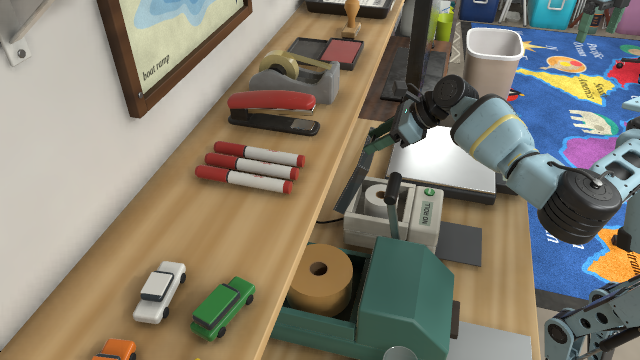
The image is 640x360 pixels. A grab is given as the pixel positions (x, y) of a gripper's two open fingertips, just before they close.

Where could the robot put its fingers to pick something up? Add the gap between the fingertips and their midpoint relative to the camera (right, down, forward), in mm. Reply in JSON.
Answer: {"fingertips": [[125, 294], [198, 295]], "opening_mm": 76, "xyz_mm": [-166, 121, 509]}

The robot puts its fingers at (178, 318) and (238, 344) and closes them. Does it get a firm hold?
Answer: Yes

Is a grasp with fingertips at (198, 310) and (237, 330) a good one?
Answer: Yes

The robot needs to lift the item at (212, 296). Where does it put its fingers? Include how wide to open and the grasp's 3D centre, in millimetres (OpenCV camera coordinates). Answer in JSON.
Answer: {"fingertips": [[189, 340], [256, 284]], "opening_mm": 89, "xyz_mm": [-96, 133, 493]}

